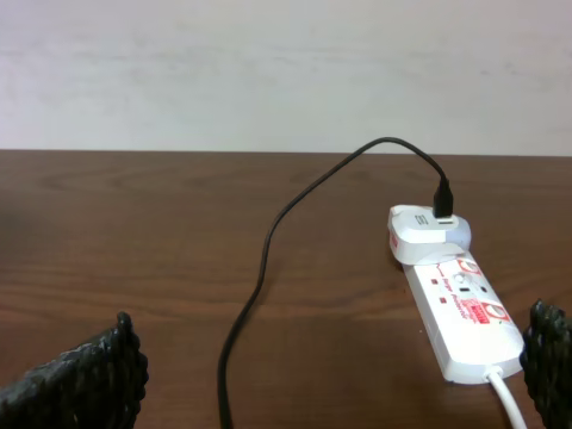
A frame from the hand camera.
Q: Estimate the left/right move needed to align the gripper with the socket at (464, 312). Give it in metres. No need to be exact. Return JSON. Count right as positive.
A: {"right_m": 0.11}
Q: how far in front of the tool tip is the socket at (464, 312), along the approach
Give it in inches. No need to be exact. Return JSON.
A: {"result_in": 7}
